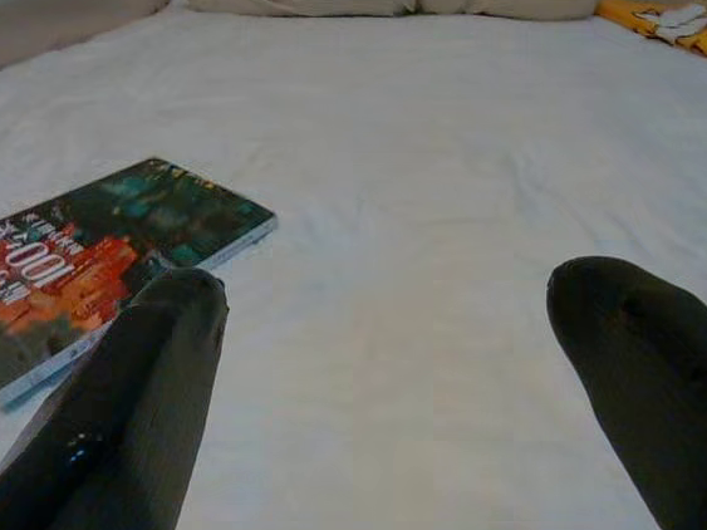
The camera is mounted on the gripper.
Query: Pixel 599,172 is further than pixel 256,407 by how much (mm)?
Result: 205 millimeters farther.
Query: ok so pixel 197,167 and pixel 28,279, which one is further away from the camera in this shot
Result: Farther: pixel 197,167
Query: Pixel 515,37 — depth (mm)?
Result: About 828 millimeters from the camera.
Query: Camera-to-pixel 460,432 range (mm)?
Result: The depth is 237 millimeters.
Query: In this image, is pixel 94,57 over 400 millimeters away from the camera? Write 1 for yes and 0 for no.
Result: 1
